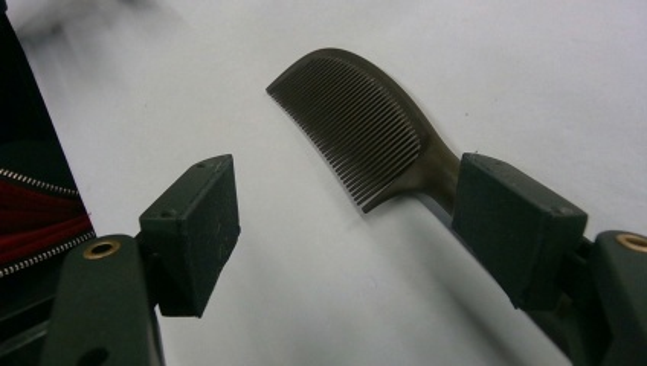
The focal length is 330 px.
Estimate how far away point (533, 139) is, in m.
0.141
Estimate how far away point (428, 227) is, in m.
0.139
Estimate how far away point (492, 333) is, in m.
0.116
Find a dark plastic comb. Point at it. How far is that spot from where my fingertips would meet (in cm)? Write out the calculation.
Where the fingertips would meet: at (349, 202), depth ≈ 11.2 cm
Dark plastic comb: at (360, 118), depth ≈ 16.6 cm
Ahead = object depth - fingertip depth = 16.6 - 11.2 = 5.4 cm
Right of the fingertips ≈ 1.0 cm
Down from the fingertips ≈ -3.9 cm
Straight-line distance = sqrt(ahead^2 + right^2 + down^2) = sqrt(5.4^2 + 1.0^2 + (-3.9)^2) = 6.7 cm
